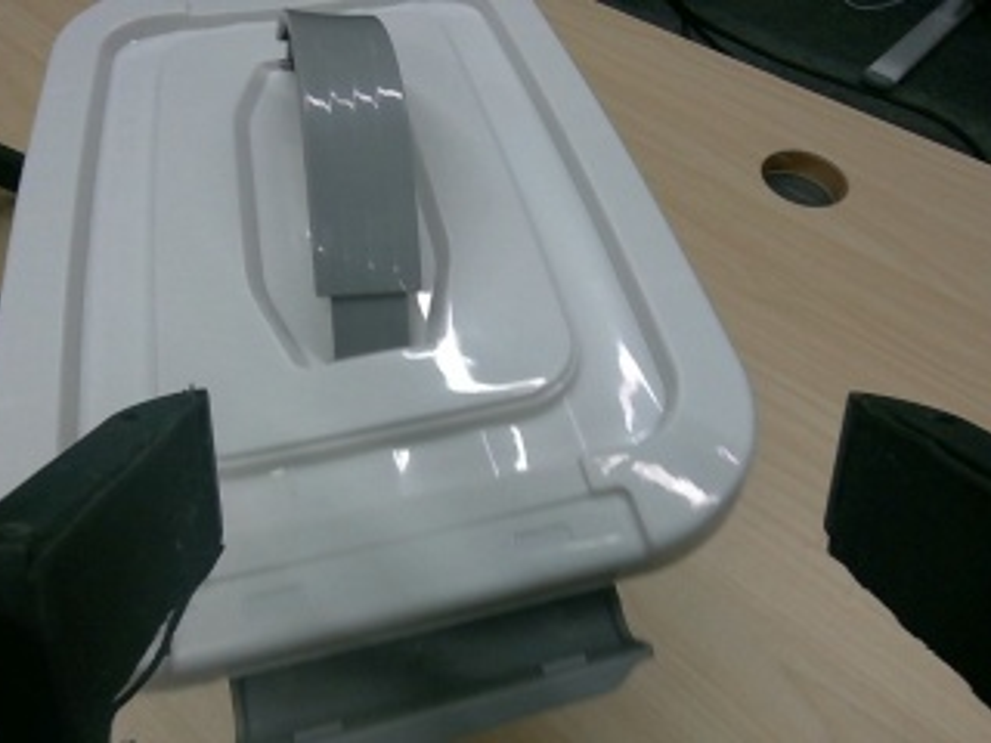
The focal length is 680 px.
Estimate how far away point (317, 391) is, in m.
0.15
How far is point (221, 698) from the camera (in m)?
0.24
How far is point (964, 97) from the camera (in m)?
1.45
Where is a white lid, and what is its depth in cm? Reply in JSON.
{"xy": [462, 472], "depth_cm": 14.3}
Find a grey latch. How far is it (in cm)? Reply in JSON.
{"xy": [339, 47], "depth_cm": 16.2}
